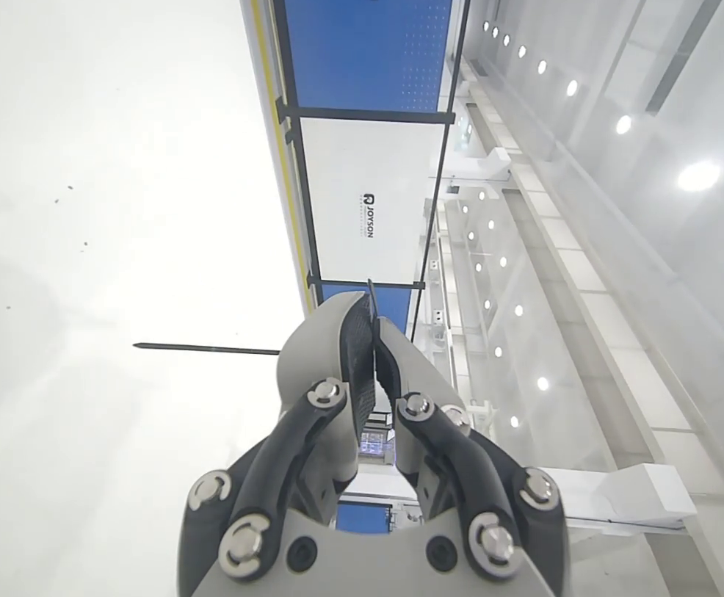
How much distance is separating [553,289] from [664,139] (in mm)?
1788

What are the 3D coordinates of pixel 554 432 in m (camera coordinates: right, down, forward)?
(2.059, 1.433, 3.518)

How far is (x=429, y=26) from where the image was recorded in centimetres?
171.8

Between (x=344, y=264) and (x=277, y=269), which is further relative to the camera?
(x=344, y=264)

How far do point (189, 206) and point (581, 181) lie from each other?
4.896 metres

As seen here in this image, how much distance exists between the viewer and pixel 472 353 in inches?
198.33

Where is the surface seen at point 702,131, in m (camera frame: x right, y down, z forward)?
(2.937, -1.448, 2.811)

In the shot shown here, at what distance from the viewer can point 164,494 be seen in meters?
0.276

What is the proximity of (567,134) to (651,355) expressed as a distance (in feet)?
10.320

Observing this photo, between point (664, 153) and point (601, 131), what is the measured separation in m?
1.007

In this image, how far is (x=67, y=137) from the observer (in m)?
0.174

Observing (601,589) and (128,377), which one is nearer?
(128,377)

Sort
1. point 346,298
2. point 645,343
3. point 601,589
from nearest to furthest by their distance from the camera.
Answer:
point 346,298 < point 601,589 < point 645,343

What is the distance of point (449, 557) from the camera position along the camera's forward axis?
2.28 inches

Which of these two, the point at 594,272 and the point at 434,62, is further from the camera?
the point at 594,272

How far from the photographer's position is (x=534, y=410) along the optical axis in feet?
12.601

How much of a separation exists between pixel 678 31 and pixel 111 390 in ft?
16.214

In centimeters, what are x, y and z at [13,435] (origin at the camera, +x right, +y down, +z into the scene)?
(-16.5, 6.4, 15.3)

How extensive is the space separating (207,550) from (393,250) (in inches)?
97.70

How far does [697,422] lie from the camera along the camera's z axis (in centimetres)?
253.5

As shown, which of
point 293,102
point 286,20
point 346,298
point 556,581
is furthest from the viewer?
point 293,102

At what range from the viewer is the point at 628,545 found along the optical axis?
2.457 m

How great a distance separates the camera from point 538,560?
0.189 ft
